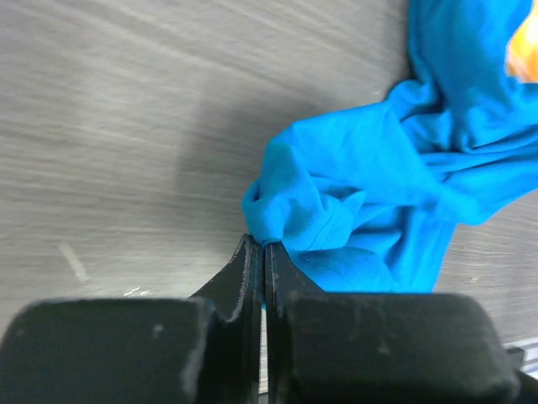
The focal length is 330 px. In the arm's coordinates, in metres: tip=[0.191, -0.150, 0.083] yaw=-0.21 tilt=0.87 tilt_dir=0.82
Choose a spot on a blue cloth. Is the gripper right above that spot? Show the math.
Blue cloth: at (365, 189)
Spot straight below the gripper: (206, 218)
Error right in the image ≈ 0.108 m
Error up in the image ≈ 0.014 m
Image right, in the arm's axes = (cos(yaw), sin(yaw)) = (cos(-0.21), sin(-0.21)) = (0.978, -0.208)
Image up, in the arm's axes = (-sin(yaw), cos(yaw)) = (0.208, 0.978)
Move = error right × image right + error up × image up = 0.108 × (0.978, -0.208) + 0.014 × (0.208, 0.978) = (0.109, -0.009) m
Goal = tip + move = (0.191, -0.150) + (0.109, -0.009) = (0.300, -0.159) m
Distance to move = √(0.109² + (-0.009)²) = 0.109 m
Lined up (within 0.02 m)? 0.109 ≥ 0.02, so no
